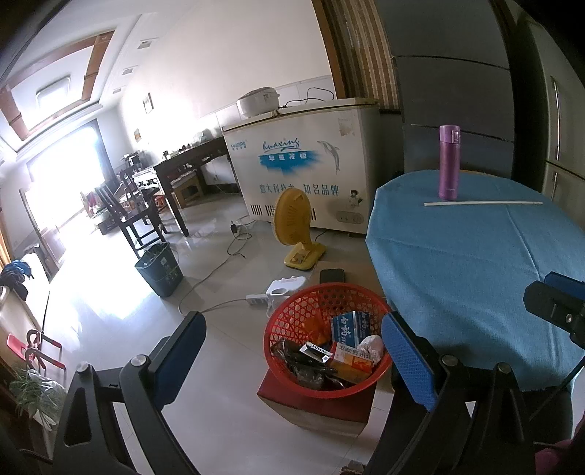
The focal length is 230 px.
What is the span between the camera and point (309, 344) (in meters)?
0.32

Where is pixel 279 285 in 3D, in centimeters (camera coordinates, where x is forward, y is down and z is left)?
(98.1, 15.5, 5.6)

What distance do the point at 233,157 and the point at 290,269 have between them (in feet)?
3.19

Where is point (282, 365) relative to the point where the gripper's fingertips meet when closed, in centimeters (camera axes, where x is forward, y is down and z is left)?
(19.3, 14.7, 1.5)

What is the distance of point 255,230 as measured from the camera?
1.89m

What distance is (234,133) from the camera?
1435 millimetres

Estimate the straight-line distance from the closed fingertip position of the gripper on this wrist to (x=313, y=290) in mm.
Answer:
324

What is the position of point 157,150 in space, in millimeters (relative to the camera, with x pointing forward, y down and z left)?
(3436, -1926, 2610)

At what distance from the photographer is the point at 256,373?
0.85 m

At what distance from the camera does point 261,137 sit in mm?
1355

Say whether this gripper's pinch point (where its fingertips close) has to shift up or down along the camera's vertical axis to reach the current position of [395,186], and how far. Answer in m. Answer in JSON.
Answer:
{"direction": "up", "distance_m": 0.241}

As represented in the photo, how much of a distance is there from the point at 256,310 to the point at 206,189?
8.660ft

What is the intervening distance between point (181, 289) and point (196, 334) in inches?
60.84

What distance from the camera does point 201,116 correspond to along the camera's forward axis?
7.899 ft

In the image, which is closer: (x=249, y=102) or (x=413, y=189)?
(x=413, y=189)

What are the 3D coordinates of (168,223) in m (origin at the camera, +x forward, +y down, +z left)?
(2.611, -0.358, 1.634)

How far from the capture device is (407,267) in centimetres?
36.8

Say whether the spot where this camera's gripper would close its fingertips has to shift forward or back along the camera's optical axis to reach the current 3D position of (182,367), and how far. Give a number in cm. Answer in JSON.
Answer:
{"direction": "back", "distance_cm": 4.7}

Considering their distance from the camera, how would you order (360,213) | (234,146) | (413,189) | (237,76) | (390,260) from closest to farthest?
(390,260) < (413,189) < (360,213) < (234,146) < (237,76)

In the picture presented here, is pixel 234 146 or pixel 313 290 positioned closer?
pixel 313 290

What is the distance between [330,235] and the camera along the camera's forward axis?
1561 mm

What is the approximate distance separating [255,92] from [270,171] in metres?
0.58

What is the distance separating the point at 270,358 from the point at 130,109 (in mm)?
5619

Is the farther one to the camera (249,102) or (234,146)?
(234,146)

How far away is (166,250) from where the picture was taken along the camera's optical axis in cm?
136.1

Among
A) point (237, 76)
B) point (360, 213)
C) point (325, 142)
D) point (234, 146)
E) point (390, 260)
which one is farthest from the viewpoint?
point (237, 76)

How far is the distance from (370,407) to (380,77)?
6.249 ft
